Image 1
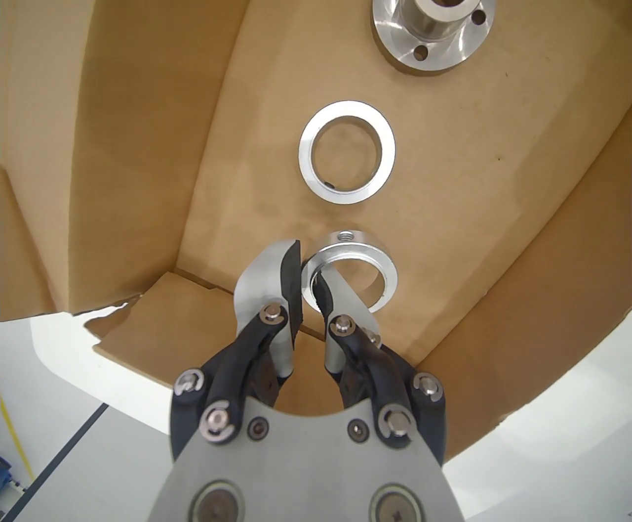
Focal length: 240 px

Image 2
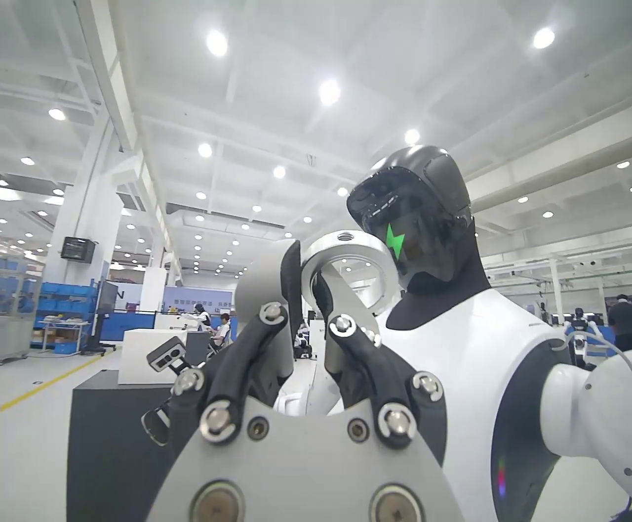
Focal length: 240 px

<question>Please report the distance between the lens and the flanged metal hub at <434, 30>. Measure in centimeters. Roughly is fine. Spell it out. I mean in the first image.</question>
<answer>Nine centimetres</answer>
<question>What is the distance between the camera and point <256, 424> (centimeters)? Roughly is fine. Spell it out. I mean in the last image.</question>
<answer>Six centimetres</answer>
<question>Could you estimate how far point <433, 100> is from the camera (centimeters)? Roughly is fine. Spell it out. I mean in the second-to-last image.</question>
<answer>Twelve centimetres</answer>
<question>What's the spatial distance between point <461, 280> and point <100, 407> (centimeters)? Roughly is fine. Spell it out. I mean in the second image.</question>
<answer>One hundred thirty-seven centimetres</answer>
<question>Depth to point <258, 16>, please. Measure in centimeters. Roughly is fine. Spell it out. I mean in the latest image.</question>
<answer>Three hundred seventeen centimetres</answer>
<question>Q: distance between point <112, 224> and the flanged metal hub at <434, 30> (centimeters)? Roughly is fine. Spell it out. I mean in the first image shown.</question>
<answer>Eighteen centimetres</answer>
